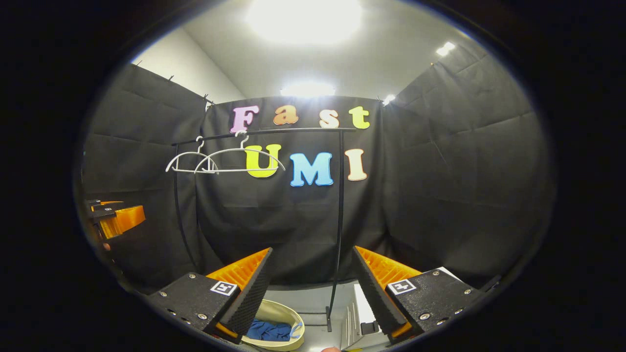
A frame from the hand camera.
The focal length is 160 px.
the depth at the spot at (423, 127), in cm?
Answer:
I'd say 75.7 centimeters.
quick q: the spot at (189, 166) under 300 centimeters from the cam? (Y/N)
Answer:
Y
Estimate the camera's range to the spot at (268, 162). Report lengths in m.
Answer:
Somewhere near 1.254 meters.
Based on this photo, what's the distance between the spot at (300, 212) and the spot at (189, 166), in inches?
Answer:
About 43.6 inches.
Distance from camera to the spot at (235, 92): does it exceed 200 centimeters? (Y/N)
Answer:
Y
